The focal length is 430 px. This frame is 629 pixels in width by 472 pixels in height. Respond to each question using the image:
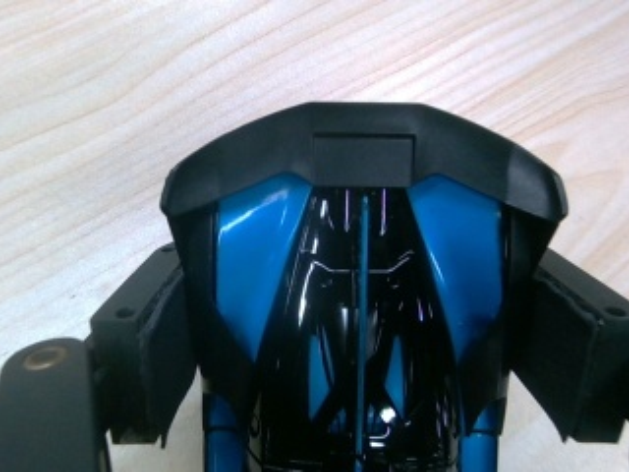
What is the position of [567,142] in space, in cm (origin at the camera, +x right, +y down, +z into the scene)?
(9.9, -3.7, 16.9)

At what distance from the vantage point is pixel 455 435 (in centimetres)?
7.9

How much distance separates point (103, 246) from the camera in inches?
5.54

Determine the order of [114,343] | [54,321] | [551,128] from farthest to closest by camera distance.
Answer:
[551,128]
[54,321]
[114,343]

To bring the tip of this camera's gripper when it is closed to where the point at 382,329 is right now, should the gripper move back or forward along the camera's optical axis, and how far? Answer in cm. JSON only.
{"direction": "back", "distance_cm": 3.9}

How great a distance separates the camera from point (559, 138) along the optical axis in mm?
169

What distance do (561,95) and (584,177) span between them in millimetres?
36

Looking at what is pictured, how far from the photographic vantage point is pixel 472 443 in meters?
0.078

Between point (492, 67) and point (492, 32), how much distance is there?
0.017 metres

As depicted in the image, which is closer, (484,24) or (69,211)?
(69,211)

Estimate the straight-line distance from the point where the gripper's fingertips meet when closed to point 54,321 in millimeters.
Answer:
95

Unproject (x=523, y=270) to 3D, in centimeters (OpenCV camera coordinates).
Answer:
(3.6, 0.6, 7.4)

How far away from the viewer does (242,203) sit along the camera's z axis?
71 mm

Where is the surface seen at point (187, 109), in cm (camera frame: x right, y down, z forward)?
(-4.6, -4.6, 15.4)

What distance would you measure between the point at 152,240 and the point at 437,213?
4.10 inches

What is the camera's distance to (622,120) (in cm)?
17.4

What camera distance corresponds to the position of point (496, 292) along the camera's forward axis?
0.073m

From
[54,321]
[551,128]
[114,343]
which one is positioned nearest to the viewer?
[114,343]

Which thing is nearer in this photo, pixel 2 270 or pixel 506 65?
pixel 2 270

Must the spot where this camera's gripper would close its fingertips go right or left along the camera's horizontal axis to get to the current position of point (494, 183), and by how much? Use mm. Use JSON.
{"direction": "right", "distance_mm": 21}

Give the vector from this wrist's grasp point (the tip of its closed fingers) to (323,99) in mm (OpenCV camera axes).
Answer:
(-4, -59, 48)

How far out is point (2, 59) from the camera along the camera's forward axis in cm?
15.0

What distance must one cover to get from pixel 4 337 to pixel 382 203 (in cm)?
12.9

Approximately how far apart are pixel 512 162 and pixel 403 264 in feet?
0.078

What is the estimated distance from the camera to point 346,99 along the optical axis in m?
0.163

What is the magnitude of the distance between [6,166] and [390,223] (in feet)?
0.455

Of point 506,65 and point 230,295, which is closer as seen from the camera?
point 230,295
